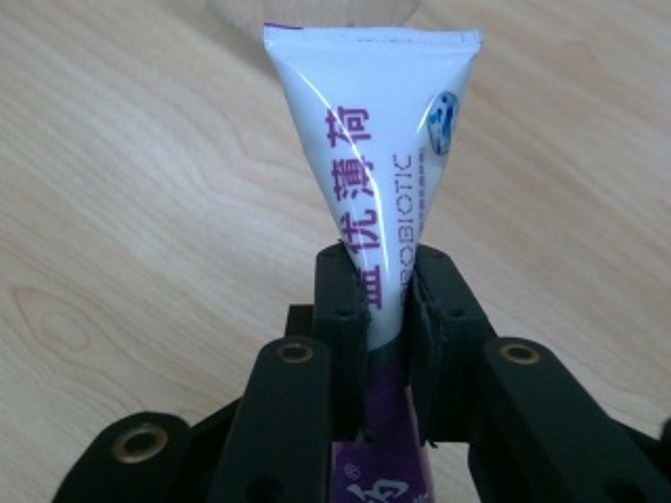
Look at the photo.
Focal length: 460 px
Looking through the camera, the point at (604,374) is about 8 in away.
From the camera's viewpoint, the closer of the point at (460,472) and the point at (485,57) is the point at (460,472).
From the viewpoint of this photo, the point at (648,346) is 9 in away.
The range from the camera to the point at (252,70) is 10 in.
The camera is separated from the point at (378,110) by 3 in.
